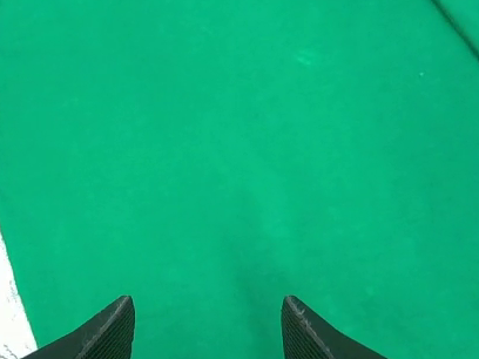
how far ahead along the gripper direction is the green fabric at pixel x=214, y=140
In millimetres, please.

135

